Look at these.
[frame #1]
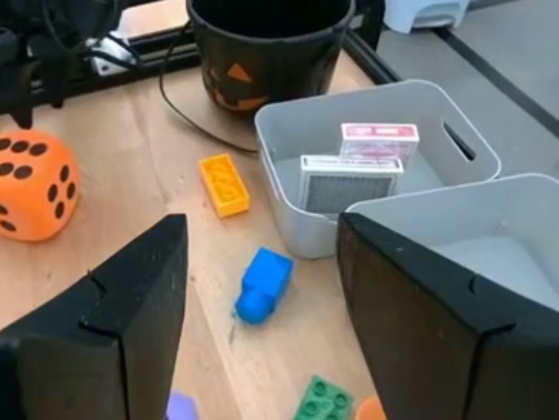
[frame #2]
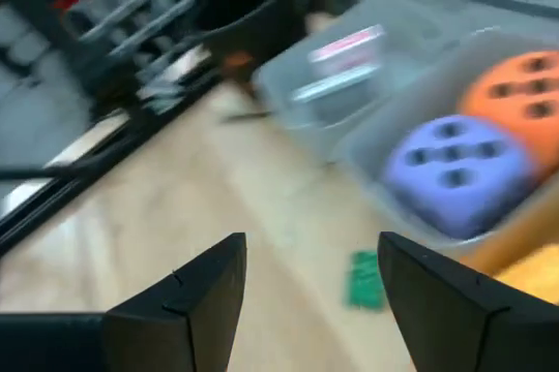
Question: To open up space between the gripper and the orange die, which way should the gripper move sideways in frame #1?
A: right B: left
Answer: A

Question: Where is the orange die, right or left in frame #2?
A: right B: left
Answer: A

